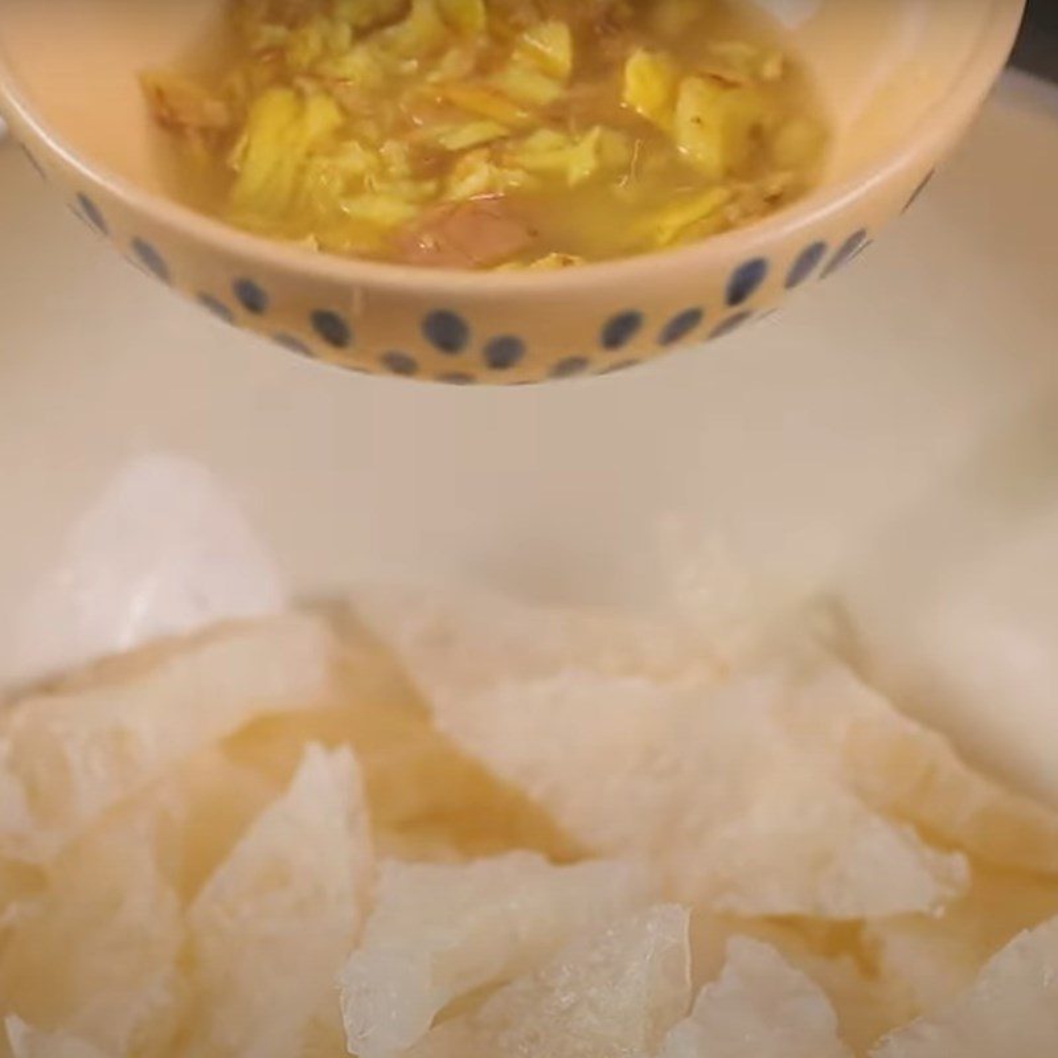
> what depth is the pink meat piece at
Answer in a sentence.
I'd estimate 12 inches.
